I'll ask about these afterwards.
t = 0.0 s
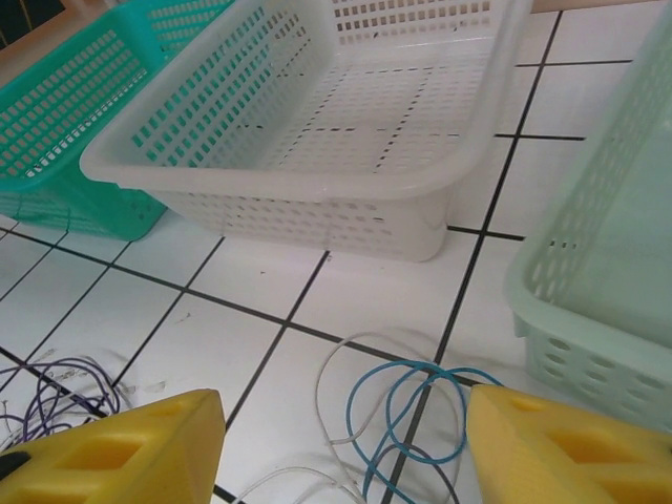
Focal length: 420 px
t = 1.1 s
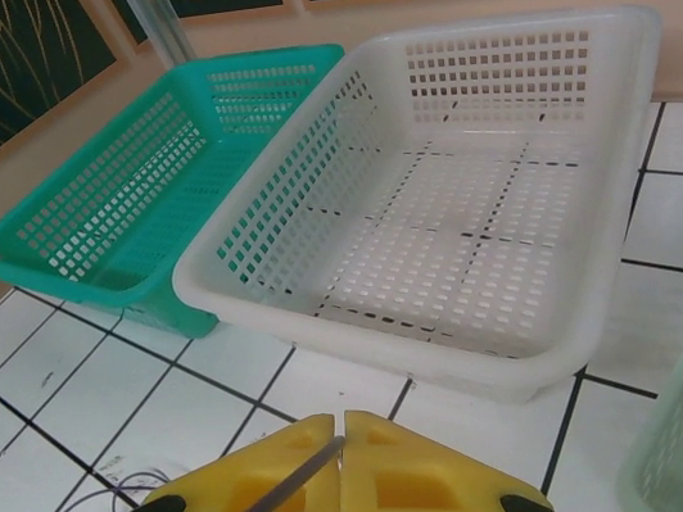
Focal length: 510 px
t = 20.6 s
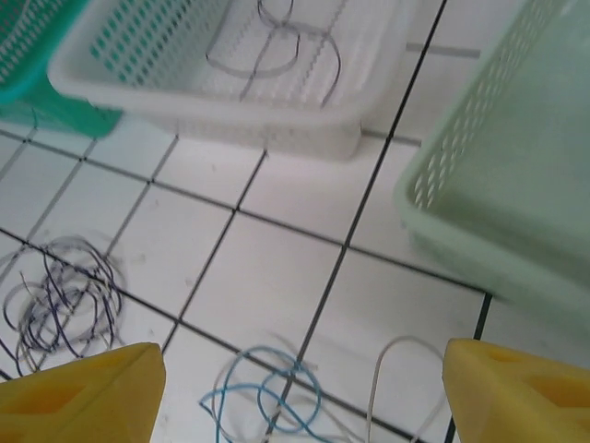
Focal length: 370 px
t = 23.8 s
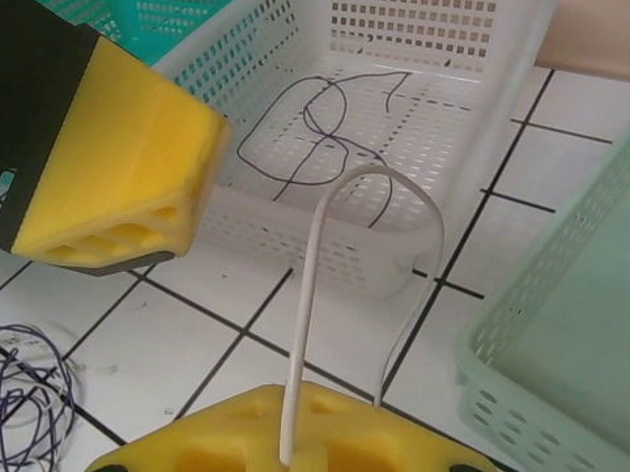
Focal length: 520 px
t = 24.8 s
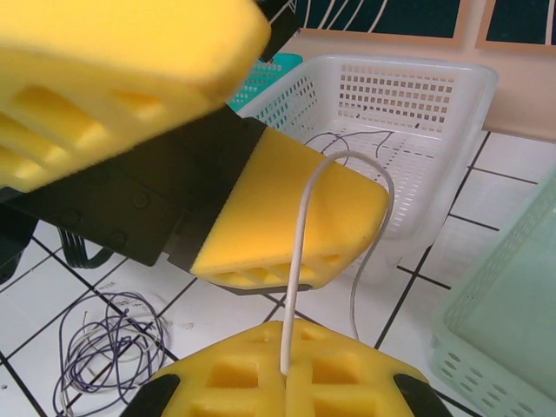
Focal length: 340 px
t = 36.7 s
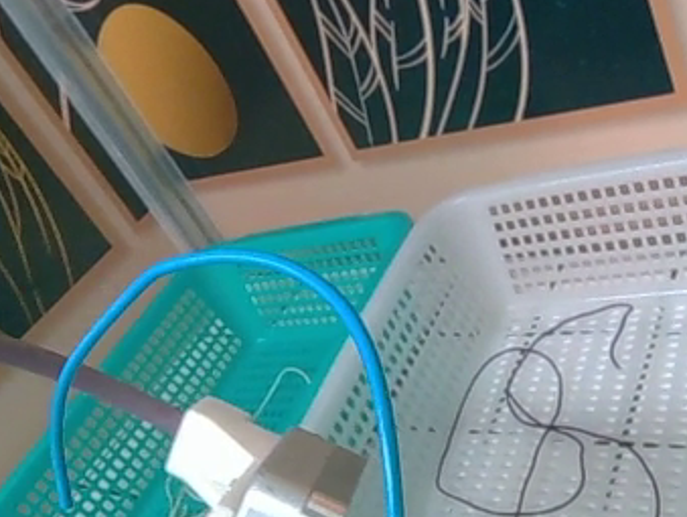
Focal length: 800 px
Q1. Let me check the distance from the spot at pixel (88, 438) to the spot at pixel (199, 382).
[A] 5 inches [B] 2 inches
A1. [A] 5 inches

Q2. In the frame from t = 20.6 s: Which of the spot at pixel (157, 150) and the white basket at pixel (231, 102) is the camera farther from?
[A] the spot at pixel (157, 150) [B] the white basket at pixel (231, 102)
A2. [A] the spot at pixel (157, 150)

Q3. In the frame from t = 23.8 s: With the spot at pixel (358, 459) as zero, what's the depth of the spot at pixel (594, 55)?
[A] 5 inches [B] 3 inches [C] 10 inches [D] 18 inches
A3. [D] 18 inches

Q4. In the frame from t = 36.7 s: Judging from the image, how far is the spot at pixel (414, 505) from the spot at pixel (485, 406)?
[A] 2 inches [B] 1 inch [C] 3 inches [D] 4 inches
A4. [D] 4 inches

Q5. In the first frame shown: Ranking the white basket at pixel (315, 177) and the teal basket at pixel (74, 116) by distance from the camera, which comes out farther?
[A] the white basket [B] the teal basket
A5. [B] the teal basket

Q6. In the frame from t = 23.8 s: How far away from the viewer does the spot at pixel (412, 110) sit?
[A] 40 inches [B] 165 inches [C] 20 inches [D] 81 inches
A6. [C] 20 inches

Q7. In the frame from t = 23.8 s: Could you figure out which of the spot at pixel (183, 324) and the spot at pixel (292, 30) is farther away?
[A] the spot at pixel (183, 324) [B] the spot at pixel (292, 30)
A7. [B] the spot at pixel (292, 30)

